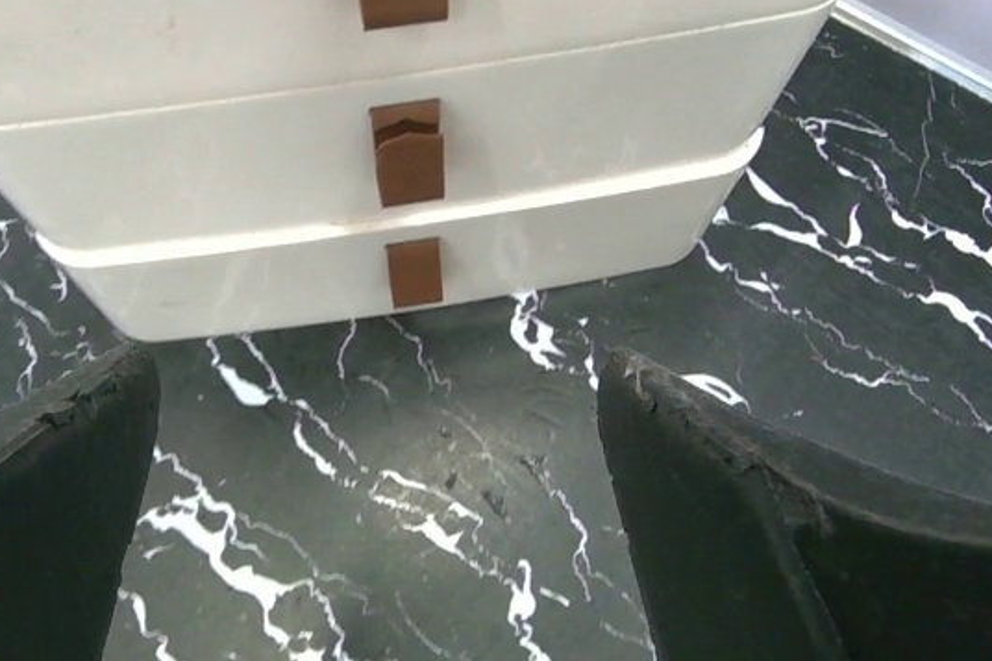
The horizontal offset in the image from the tool tip to the white three-drawer box at (352, 65) is 7 mm to the left.
The gap between the jaw tips and the white drawer box at (619, 224) is about 189 mm.
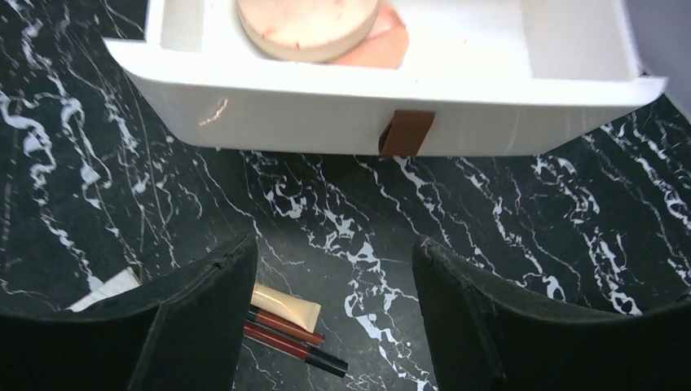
The horizontal offset in the image from the tool tip to the tan tube at (286, 305) is 46 mm to the left.
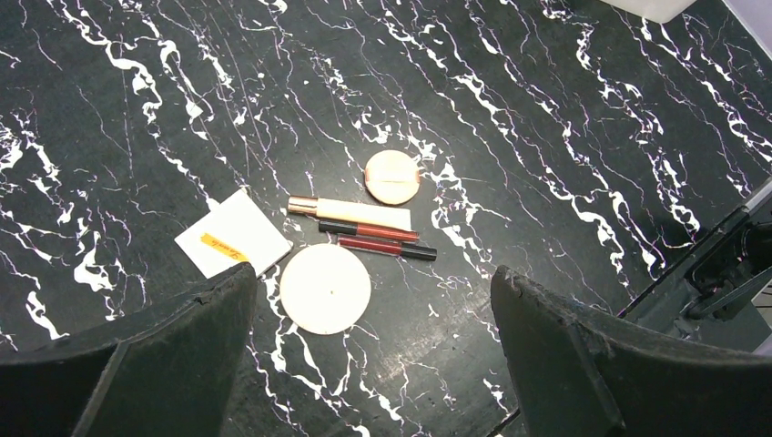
The horizontal offset in the image from the tool tip to the tan tube at (350, 211) is 27 mm to the left.
